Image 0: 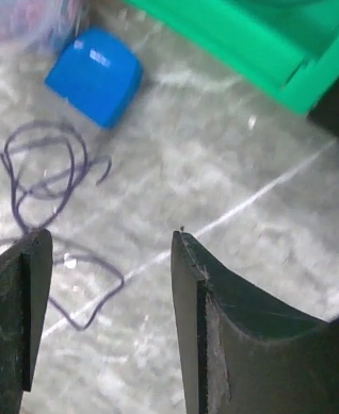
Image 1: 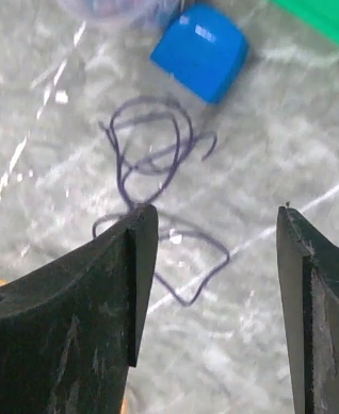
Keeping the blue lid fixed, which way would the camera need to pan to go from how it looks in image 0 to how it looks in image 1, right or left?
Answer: Left
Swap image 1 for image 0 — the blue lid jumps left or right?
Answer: Left
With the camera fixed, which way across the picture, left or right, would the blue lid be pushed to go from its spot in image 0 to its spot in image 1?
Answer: Right
